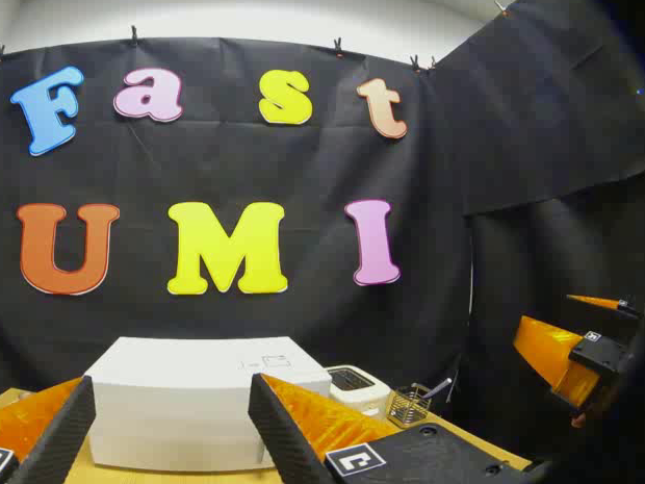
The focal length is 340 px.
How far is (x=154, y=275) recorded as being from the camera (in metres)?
0.783

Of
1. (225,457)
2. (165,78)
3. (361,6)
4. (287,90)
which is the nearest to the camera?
(225,457)

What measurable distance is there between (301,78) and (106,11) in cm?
114.6

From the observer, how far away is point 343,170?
1.058 meters

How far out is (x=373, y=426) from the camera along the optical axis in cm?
10.5

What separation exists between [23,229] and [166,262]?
0.422 m

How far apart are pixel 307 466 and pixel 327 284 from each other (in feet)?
2.929

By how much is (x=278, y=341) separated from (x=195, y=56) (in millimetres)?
1034

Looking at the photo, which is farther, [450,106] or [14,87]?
[450,106]

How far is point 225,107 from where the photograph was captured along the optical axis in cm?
93.7

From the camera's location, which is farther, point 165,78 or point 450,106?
point 450,106

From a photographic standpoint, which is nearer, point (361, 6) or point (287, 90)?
point (287, 90)

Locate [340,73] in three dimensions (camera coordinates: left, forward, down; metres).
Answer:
(-0.131, 1.139, -0.709)

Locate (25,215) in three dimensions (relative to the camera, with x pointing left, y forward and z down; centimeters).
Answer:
(76.6, 61.3, -7.8)

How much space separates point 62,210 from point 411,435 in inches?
36.90

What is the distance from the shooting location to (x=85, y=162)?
732mm

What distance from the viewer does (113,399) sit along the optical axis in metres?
0.358

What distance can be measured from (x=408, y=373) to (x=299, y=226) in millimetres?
663

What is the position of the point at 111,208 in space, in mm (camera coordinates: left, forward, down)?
(553, 750, -103)

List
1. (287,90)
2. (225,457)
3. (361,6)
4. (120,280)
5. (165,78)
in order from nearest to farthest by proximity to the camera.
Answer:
(225,457) → (120,280) → (165,78) → (287,90) → (361,6)

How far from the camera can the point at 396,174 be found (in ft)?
3.595

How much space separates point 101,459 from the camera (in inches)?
13.90

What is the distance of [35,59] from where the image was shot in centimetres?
65.2
